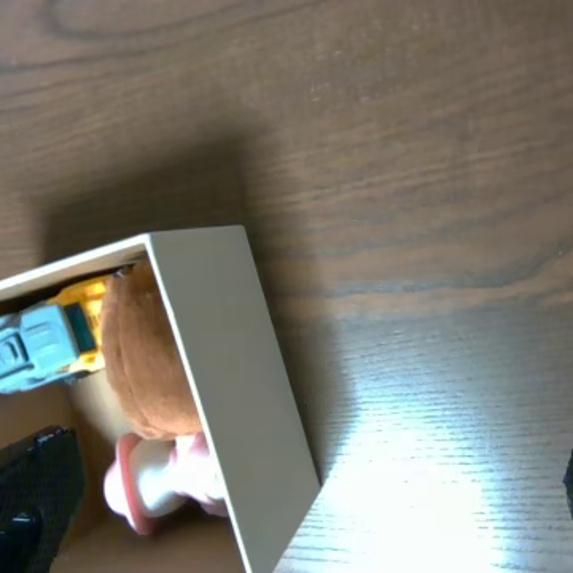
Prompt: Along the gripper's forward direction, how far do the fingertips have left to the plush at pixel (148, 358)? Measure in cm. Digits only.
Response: 16.1

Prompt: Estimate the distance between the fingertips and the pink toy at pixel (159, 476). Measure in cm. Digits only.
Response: 27.0

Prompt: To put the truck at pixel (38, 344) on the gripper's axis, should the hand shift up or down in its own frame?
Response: down

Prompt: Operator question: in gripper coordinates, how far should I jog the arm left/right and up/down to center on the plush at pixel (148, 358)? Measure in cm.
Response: left 9.2, then down 7.9

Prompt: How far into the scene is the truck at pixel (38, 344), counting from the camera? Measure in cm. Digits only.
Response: 31.4

